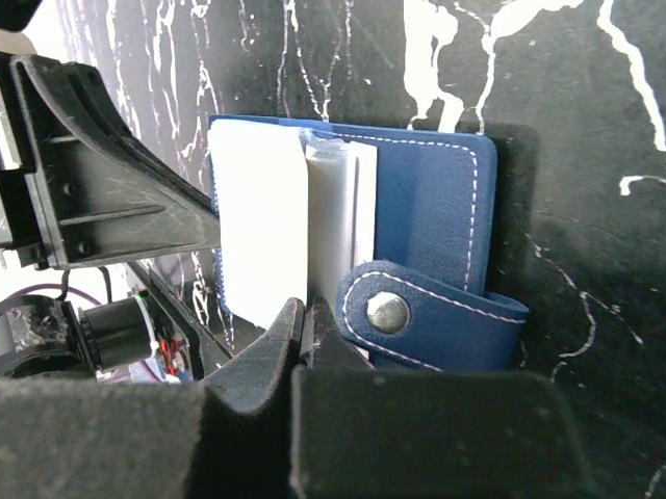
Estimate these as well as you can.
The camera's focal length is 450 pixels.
[INFO] the point at (561, 241) depth (centimeters): 10.1
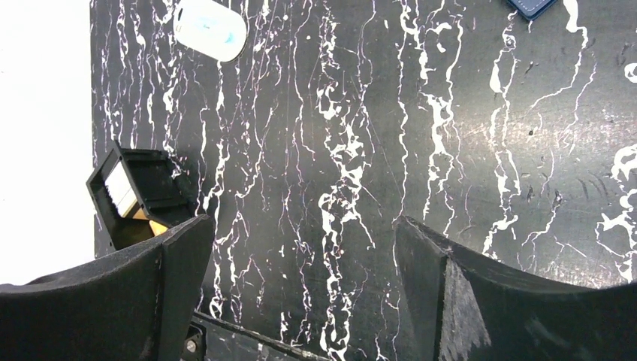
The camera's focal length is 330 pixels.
[INFO] the point at (439, 249) depth (centimeters): 9.9
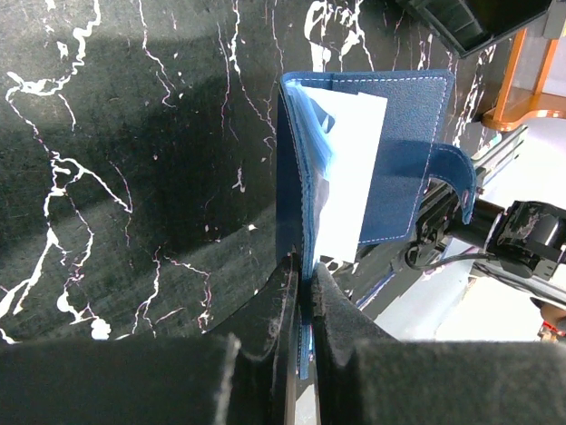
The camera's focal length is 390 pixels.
[INFO] the point at (294, 258) depth (centimeters): 14.1
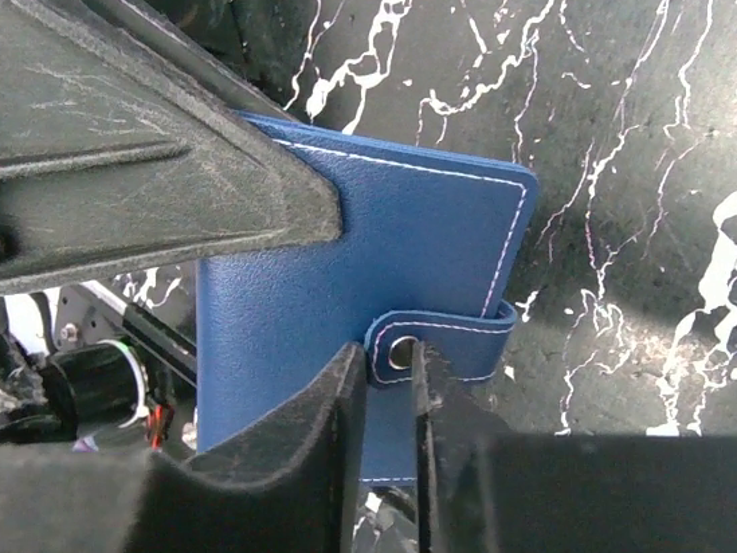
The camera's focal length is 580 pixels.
[INFO] the point at (645, 340) depth (centimeters): 24.1
